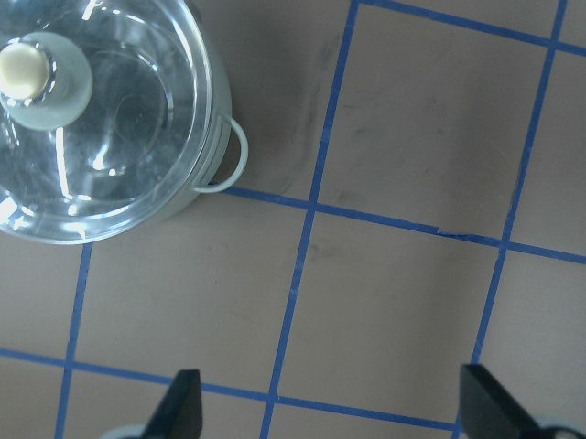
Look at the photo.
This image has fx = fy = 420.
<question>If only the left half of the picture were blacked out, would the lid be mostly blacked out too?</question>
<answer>yes</answer>
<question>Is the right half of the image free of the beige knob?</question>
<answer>yes</answer>
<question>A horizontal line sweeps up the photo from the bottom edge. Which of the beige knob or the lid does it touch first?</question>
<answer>the lid</answer>
